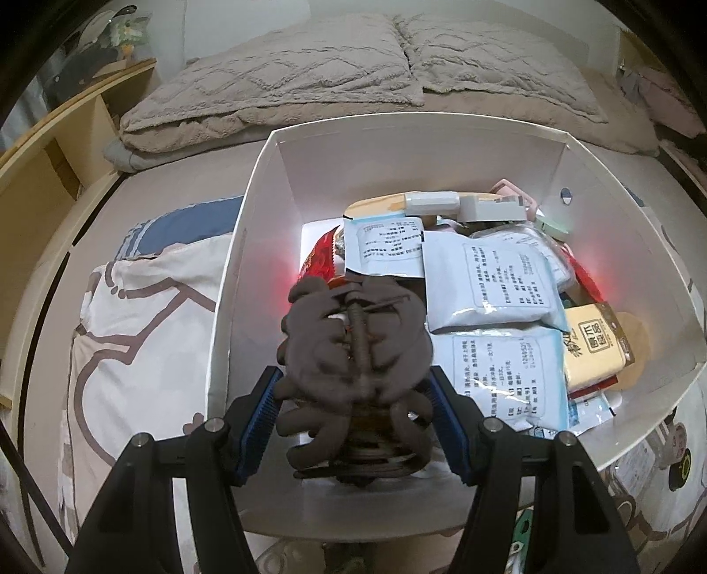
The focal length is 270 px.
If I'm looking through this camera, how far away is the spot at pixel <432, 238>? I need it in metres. I'd estimate 0.149 m.
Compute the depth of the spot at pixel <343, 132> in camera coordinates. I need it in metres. The spot at pixel <343, 132> sits about 0.187 m away.
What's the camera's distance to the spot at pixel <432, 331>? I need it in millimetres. Roughly 124 mm from the viewpoint.
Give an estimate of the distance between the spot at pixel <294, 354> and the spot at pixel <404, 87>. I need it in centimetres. It comes to 49.7 cm.
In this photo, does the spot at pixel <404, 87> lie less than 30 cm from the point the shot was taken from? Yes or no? no
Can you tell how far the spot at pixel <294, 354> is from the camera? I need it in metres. I'd estimate 0.091 m.
